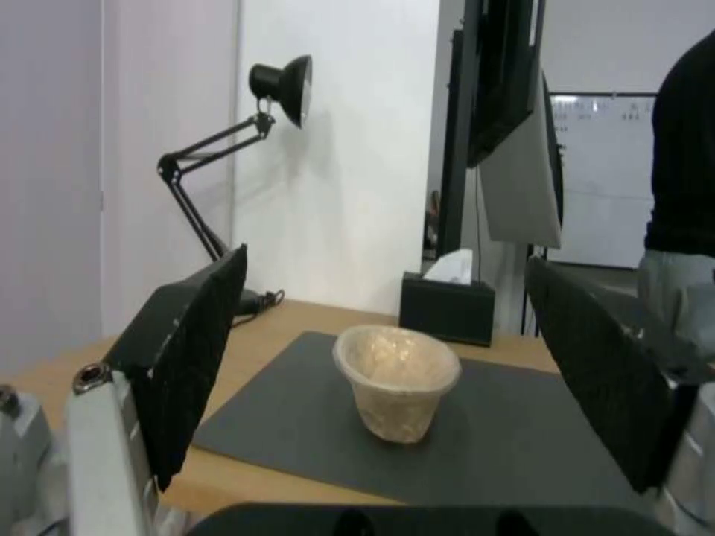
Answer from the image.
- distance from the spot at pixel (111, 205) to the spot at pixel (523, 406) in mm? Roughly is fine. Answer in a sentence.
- I get 1145 mm.
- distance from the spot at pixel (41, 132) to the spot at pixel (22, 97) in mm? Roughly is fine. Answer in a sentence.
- I get 67 mm.
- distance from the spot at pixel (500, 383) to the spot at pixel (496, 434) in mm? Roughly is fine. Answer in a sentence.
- I get 154 mm.
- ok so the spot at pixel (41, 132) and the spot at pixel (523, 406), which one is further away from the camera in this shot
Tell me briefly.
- The spot at pixel (41, 132), by depth.
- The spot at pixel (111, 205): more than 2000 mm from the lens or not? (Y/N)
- N.
